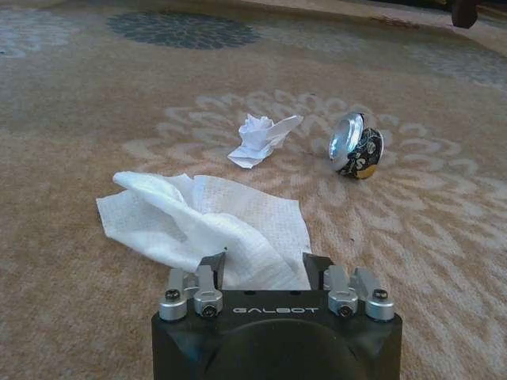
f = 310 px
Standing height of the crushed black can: 6 centimetres
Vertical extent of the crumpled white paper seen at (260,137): 4 centimetres
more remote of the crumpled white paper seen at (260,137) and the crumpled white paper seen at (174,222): The crumpled white paper seen at (260,137)
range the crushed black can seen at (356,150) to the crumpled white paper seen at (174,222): 19 centimetres
